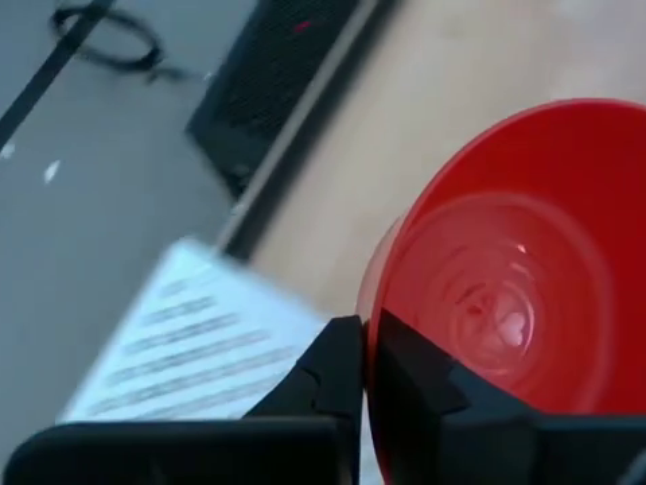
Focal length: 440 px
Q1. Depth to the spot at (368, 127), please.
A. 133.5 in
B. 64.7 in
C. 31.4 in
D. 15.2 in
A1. D

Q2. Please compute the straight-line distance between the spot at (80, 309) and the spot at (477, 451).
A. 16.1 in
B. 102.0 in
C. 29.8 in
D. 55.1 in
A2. D

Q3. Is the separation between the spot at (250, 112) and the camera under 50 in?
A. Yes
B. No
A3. A

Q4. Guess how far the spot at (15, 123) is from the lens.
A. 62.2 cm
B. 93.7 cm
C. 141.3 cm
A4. C

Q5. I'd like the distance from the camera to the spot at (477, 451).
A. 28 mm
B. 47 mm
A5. B

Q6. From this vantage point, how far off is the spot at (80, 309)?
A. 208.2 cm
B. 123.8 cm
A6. B

